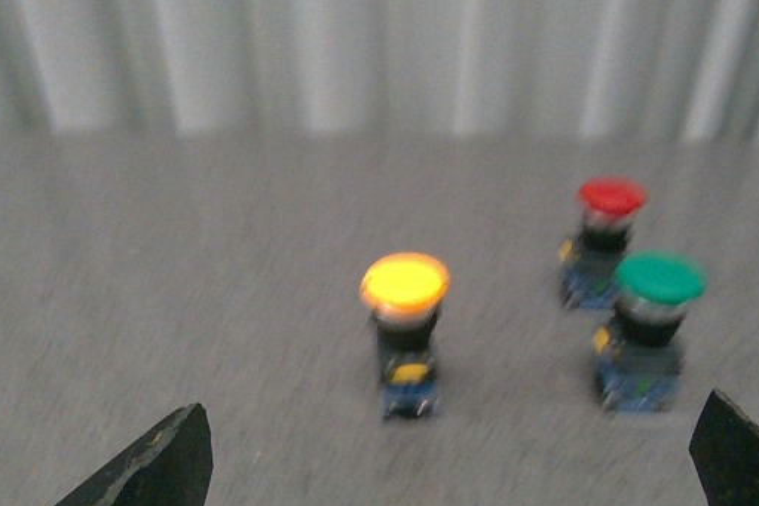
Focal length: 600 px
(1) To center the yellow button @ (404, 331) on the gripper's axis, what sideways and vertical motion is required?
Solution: Left by 0.2 centimetres, down by 7.8 centimetres.
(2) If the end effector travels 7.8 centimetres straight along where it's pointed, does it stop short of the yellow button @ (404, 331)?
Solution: Yes.
